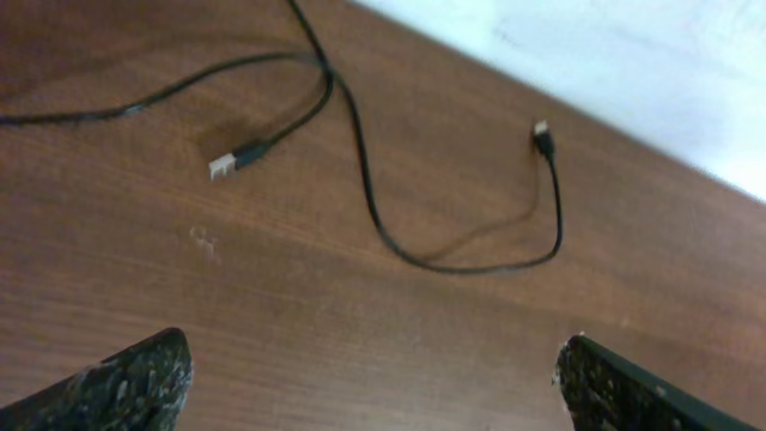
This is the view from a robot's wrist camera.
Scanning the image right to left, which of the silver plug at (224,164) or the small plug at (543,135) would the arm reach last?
the silver plug
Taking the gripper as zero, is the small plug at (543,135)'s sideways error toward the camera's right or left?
right
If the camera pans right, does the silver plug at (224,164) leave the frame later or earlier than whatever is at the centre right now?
earlier
